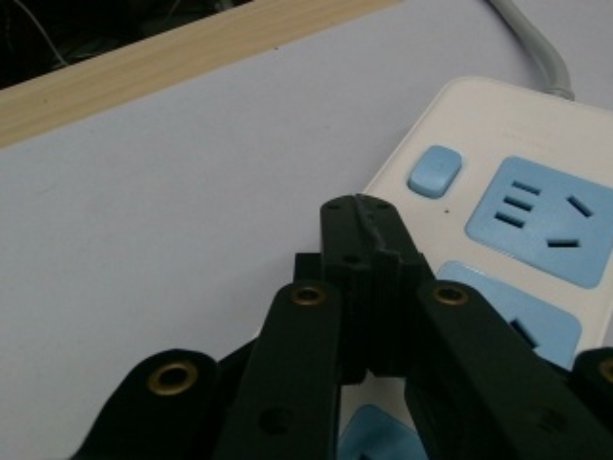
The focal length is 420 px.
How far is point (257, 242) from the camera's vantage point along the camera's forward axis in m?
0.155

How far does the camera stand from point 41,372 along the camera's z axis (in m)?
0.140

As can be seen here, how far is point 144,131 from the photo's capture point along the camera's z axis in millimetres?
201

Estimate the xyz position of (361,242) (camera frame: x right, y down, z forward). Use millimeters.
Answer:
(12, 3, 87)

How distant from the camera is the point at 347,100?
0.627 ft

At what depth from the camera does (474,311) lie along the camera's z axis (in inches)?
2.68

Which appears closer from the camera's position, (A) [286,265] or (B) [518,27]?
(A) [286,265]

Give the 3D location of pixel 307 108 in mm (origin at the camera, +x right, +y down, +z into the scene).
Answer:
(1, -56, 192)

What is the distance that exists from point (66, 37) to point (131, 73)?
5.093 feet

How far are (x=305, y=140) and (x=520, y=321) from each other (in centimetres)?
11.6

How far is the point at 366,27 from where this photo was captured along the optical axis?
0.725 feet

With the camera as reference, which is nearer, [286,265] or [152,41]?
[286,265]

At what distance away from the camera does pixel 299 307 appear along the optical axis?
2.75 inches

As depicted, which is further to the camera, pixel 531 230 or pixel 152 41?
pixel 152 41

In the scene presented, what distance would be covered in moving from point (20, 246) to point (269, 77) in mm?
133

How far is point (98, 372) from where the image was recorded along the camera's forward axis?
0.448ft

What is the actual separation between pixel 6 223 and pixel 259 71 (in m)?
0.133

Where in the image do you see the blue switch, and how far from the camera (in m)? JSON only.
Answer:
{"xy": [435, 171], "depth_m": 0.121}
